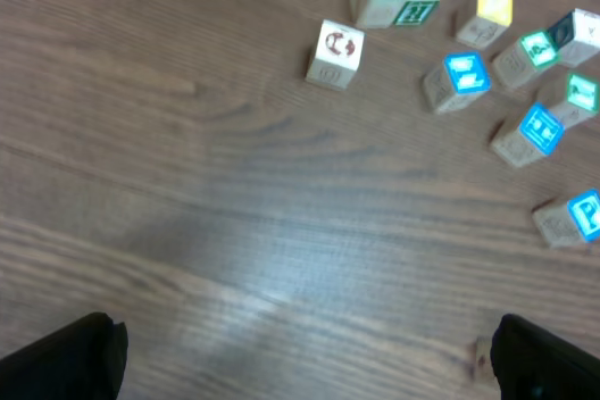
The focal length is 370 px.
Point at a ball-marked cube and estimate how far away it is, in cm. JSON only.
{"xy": [575, 221], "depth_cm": 25.8}
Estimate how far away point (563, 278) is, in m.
0.280
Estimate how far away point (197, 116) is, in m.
0.248
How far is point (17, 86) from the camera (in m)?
0.228
